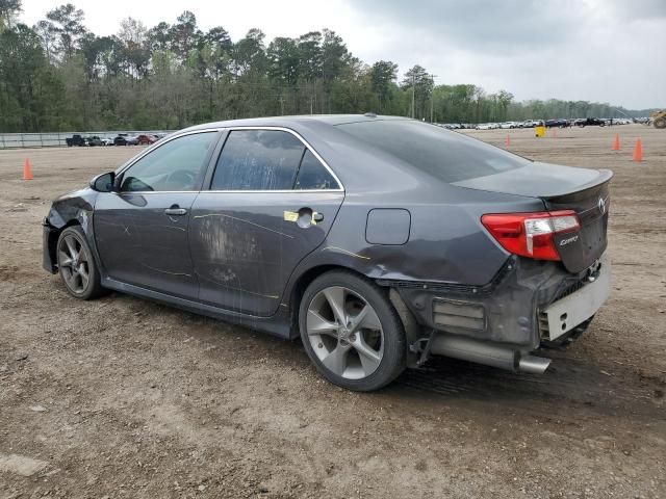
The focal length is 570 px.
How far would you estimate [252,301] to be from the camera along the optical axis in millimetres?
3812

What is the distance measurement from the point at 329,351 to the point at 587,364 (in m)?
1.70

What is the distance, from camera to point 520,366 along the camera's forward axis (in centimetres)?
292

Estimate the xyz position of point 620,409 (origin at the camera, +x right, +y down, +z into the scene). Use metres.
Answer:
(1.58, 0.88, 3.16)

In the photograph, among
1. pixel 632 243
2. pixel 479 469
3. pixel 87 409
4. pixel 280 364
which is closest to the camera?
pixel 479 469

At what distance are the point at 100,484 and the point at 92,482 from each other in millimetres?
49

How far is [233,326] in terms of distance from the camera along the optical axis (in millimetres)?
4566

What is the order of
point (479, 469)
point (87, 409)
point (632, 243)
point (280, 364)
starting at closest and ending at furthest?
point (479, 469)
point (87, 409)
point (280, 364)
point (632, 243)

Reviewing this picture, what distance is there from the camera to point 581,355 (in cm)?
390

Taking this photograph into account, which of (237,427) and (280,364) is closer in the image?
(237,427)

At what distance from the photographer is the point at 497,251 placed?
2771 mm

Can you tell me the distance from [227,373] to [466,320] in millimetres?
1653

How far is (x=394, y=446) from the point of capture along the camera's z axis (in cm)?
286

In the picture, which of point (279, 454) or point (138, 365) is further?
point (138, 365)

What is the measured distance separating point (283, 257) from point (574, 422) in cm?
188

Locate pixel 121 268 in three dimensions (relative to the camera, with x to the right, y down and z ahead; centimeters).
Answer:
(-176, 16, 477)

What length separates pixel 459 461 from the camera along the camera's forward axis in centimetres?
272

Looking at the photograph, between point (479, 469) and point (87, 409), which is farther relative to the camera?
point (87, 409)

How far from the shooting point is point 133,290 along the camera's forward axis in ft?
15.4

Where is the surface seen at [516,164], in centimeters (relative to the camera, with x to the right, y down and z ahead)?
(120, -56, 376)

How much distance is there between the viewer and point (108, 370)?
3.79 m

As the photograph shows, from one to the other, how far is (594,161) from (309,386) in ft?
58.7

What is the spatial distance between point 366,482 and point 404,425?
526 millimetres
